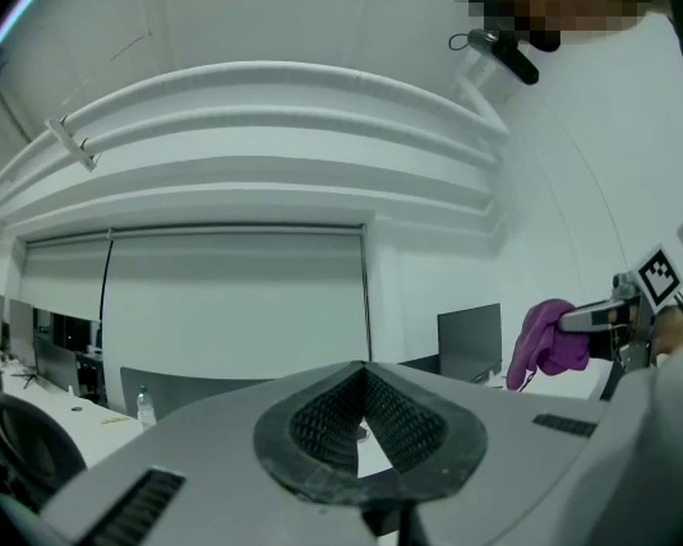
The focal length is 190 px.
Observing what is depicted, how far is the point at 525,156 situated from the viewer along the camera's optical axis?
0.90m

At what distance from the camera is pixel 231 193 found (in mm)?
890

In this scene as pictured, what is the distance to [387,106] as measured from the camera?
116.4 centimetres

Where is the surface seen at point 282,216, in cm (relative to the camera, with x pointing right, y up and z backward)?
(-33.0, 31.4, -103.8)

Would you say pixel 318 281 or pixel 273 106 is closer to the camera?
pixel 273 106

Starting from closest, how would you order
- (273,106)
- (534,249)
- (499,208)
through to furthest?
1. (273,106)
2. (534,249)
3. (499,208)

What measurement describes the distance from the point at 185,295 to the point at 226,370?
46.4cm

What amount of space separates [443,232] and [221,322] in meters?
1.41

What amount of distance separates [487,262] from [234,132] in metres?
1.82

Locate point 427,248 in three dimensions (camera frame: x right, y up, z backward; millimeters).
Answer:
(506, 149, -1067)

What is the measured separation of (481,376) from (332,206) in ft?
4.14

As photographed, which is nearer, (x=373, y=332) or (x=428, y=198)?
(x=373, y=332)

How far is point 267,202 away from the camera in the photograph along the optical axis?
917 mm

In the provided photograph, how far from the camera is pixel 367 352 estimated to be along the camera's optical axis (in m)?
1.06

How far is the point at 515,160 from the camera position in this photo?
38.91 inches

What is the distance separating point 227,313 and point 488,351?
1404mm

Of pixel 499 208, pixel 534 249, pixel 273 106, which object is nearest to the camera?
pixel 273 106

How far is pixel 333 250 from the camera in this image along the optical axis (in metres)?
1.15

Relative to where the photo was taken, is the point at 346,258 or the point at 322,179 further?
the point at 346,258

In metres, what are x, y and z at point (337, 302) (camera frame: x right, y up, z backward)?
(-0.023, -0.171, -1.089)

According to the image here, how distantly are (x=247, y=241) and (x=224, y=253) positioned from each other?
0.481 feet

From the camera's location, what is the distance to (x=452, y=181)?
1.08m

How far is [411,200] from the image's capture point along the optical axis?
1123 millimetres
